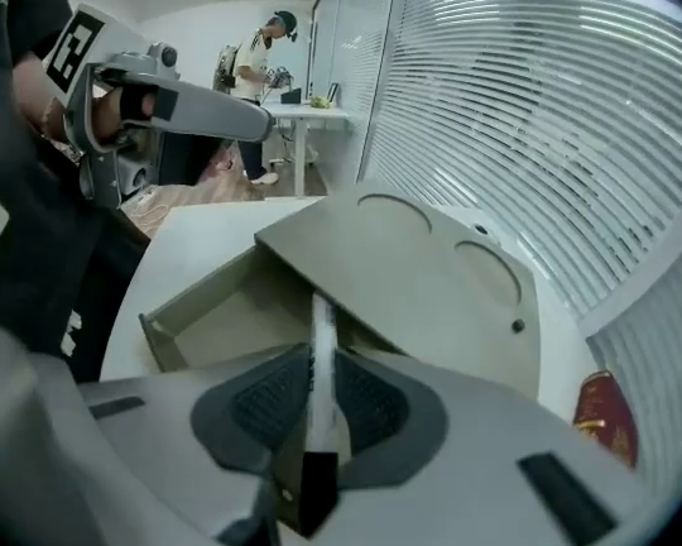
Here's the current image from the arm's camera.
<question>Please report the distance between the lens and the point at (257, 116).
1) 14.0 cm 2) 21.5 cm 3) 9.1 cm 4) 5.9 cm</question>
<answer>3)</answer>
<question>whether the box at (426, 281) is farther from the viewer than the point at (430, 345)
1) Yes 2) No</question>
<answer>1)</answer>
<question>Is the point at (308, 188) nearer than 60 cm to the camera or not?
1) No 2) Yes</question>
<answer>1)</answer>
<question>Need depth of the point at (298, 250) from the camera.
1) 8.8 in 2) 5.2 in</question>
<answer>2)</answer>
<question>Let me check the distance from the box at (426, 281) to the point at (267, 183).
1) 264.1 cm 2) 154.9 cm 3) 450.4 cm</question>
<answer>2)</answer>
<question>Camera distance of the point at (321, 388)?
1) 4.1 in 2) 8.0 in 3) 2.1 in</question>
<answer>1)</answer>
